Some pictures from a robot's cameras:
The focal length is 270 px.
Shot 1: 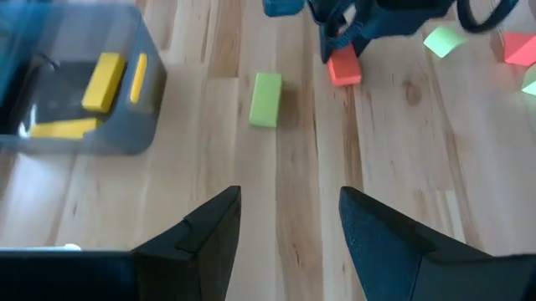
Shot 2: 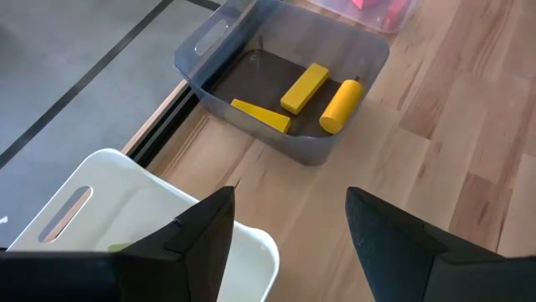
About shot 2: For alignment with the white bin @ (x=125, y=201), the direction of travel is left.
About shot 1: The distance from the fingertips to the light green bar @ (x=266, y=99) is 20 centimeters.
